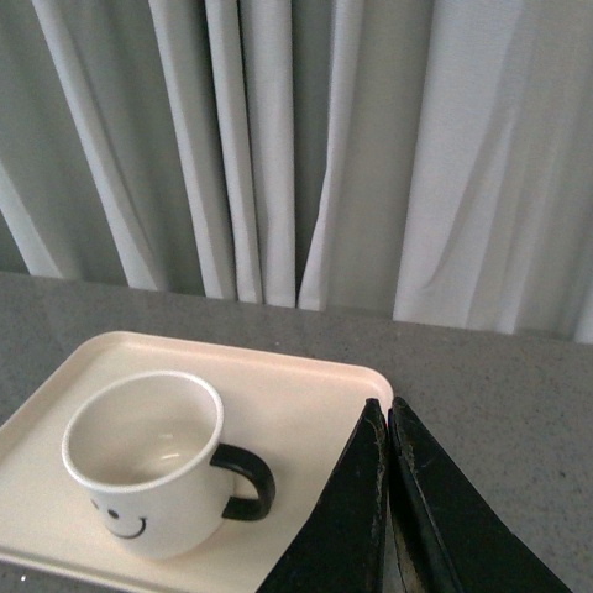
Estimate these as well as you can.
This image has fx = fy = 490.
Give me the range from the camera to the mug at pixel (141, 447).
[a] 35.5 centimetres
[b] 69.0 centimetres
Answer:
a
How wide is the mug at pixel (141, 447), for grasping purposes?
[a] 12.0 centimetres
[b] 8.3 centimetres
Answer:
b
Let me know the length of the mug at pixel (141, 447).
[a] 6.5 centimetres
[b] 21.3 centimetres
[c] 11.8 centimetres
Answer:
c
